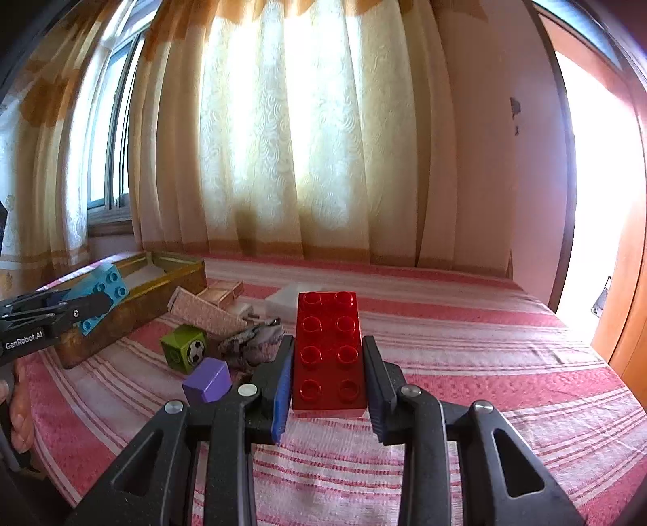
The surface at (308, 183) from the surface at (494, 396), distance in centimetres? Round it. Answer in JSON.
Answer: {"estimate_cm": 51}
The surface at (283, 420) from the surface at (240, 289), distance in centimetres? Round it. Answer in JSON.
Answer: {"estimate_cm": 26}
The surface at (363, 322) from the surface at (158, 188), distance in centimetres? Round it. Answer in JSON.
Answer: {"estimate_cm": 65}
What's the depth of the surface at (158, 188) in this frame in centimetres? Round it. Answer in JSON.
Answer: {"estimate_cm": 54}
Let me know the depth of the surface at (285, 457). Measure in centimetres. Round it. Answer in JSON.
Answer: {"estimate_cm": 13}
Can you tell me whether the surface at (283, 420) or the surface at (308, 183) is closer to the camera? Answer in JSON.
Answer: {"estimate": "surface at (283, 420)"}
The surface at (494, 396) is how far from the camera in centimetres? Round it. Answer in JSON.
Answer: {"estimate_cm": 17}
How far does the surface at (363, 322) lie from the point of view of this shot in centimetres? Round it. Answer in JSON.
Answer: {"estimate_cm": 31}
